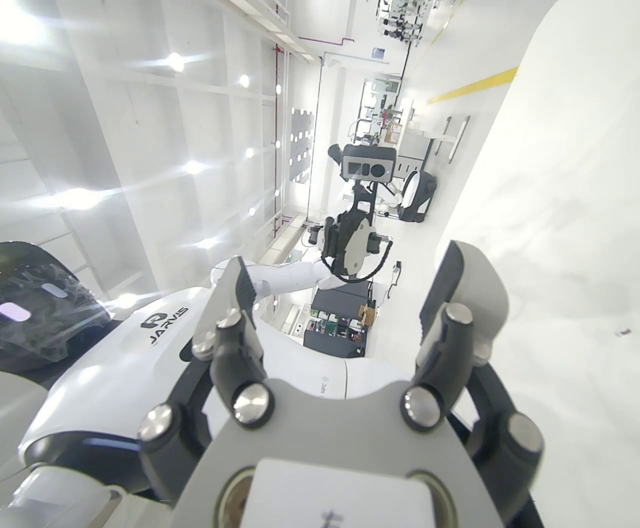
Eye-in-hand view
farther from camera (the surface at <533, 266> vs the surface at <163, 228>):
The surface at <163, 228>
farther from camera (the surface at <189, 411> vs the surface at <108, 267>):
The surface at <108, 267>
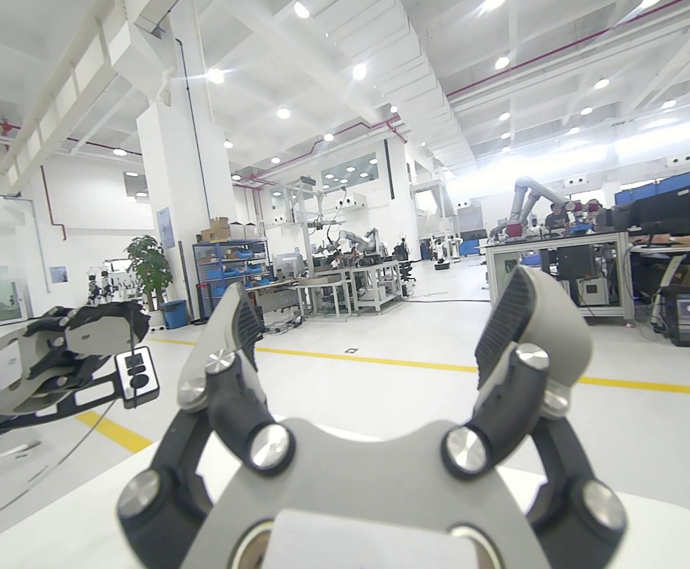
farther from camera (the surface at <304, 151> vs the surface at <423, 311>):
The surface at <304, 151>
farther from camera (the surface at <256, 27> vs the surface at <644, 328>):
The surface at <256, 27>
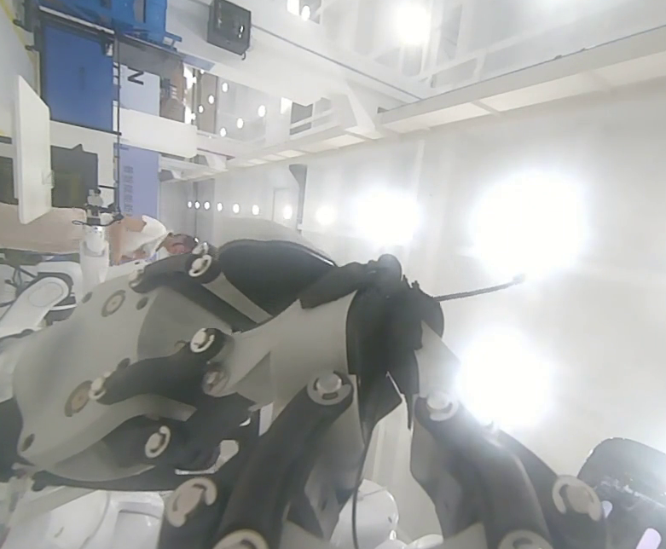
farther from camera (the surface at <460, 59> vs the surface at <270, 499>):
The surface at <460, 59>
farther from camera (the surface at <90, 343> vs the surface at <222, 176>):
The surface at <222, 176>
